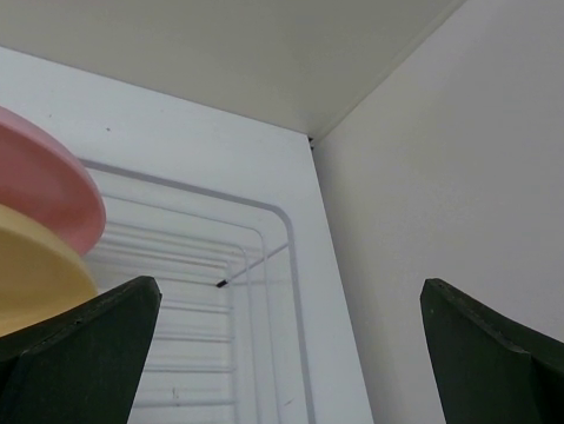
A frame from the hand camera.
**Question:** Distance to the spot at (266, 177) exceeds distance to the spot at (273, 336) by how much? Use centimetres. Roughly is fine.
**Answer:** Roughly 11 cm

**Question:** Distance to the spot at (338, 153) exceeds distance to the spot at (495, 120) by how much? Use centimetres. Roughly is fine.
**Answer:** Roughly 20 cm

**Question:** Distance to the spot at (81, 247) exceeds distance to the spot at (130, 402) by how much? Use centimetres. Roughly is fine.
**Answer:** Roughly 20 cm

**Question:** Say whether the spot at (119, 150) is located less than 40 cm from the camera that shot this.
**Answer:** No

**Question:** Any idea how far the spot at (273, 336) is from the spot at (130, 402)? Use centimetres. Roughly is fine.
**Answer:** Roughly 37 cm

